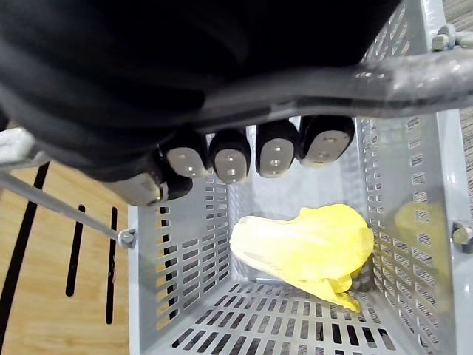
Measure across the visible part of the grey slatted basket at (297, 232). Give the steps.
Real size ≈ 22.3 cm
Endpoints: (137, 232), (451, 232)
Size in pixels = 451 - 137 = 314 px
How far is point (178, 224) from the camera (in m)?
0.265
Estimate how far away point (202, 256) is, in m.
0.307
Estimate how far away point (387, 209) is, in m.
0.210
